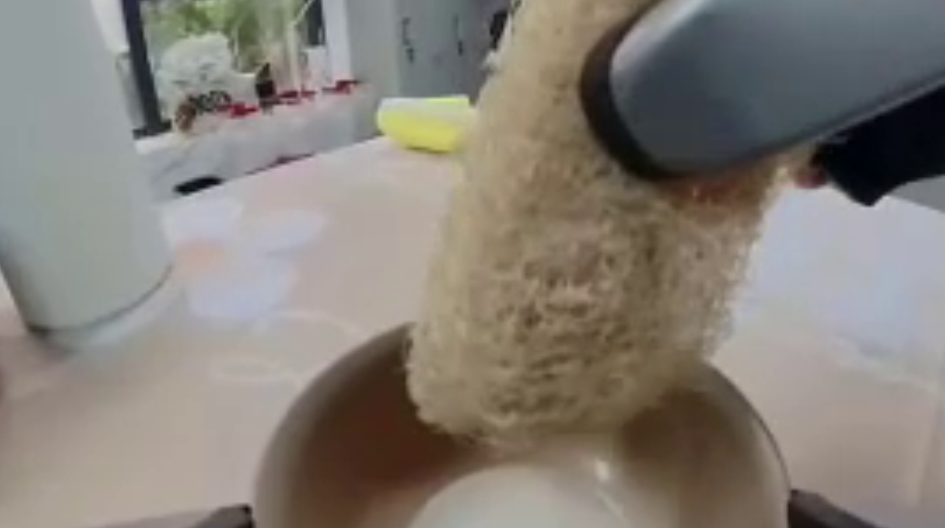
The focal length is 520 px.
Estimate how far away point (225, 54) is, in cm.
216.2
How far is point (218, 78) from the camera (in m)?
2.128
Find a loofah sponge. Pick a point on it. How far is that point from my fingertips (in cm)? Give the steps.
Where the fingertips would meet: pixel (556, 496), depth ≈ 11.0 cm
Loofah sponge: pixel (582, 288), depth ≈ 7.9 cm
Ahead = object depth − fingertip depth = 7.9 − 11.0 = -3.1 cm
Right of the fingertips ≈ 0.2 cm
Down from the fingertips ≈ -4.8 cm
Distance = √(ahead² + right² + down²) = √((-3.1)² + 0.2² + (-4.8)²) = 5.7 cm
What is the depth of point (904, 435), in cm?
16.5
